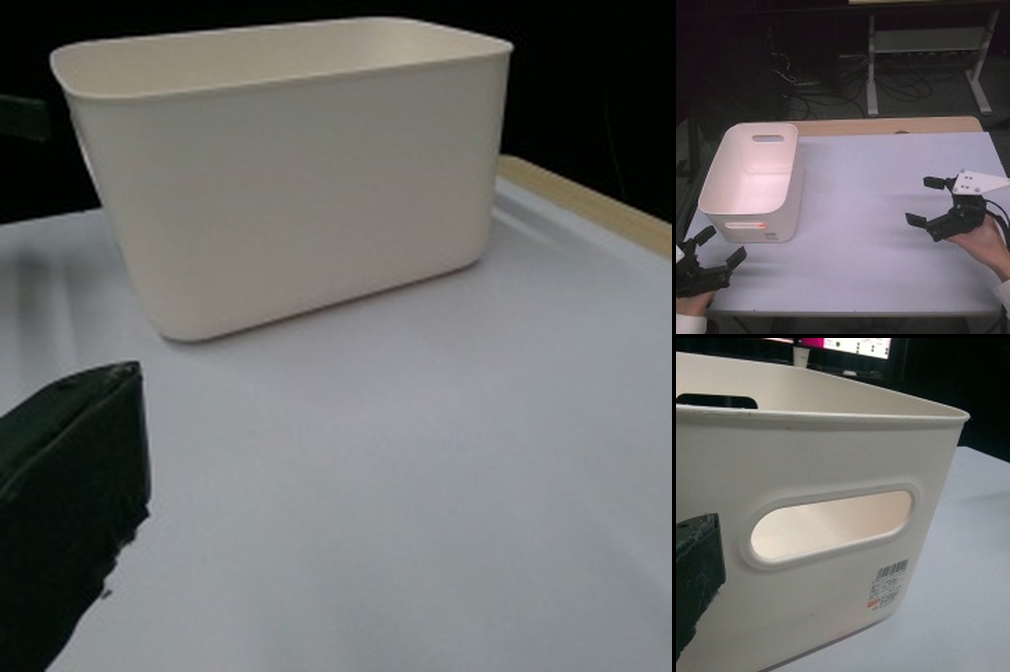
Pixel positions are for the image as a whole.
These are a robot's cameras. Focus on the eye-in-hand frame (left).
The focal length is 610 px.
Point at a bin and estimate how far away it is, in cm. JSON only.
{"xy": [295, 168], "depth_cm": 33.1}
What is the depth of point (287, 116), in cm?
31.3
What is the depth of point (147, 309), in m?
0.350
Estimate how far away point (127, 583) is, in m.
0.234
